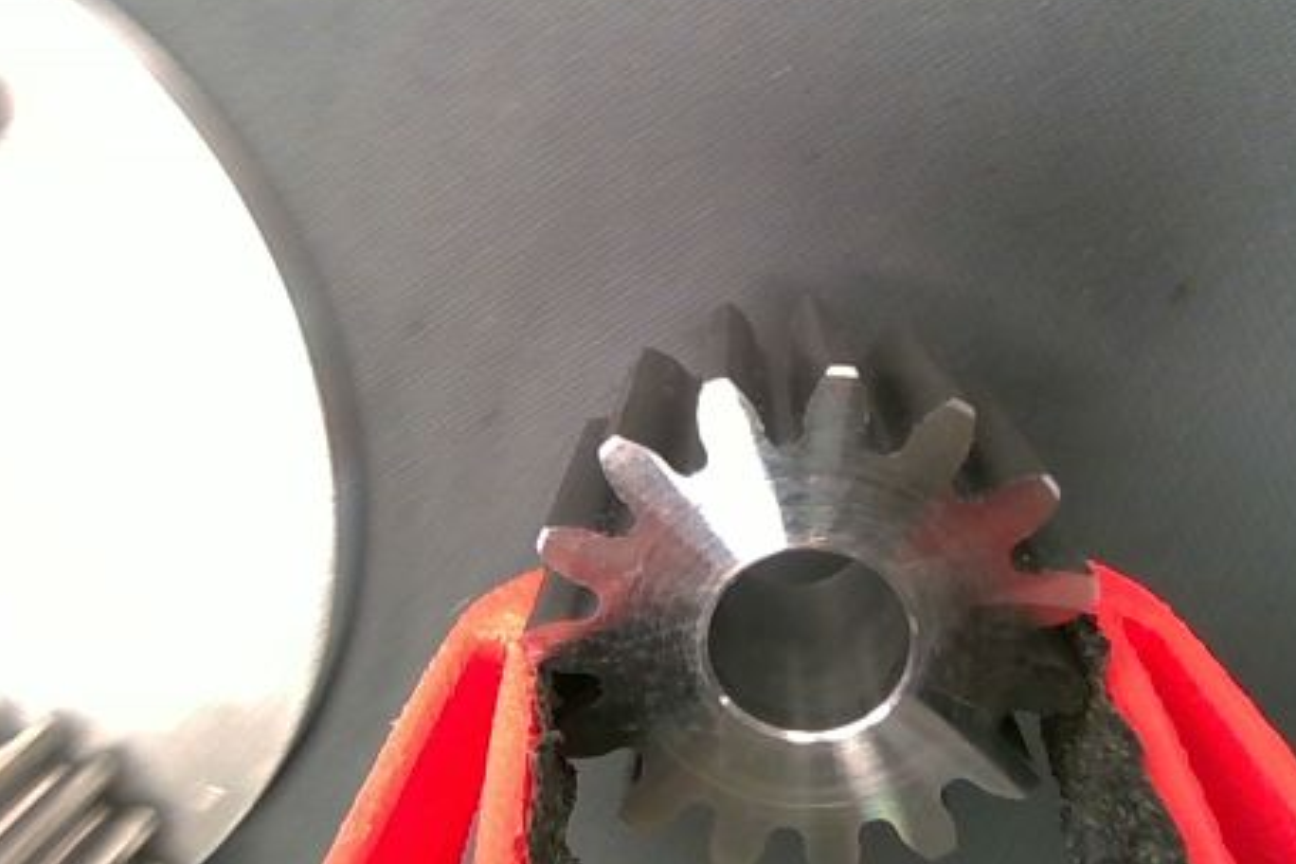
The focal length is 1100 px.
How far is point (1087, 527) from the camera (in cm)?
12.2
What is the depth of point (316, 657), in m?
0.125
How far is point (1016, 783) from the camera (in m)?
0.082
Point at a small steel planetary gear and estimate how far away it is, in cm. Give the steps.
Location: (819, 632)
Edge pixels: (571, 468), (1012, 716)
Apparent size = sqrt((1012 - 571)^2 + (716 - 468)^2) = 506 px
Physical size ≈ 3.8 cm
Depth = focal length * physical size / apparent size = 1100 * 3.8 / 506 = 8.3 cm
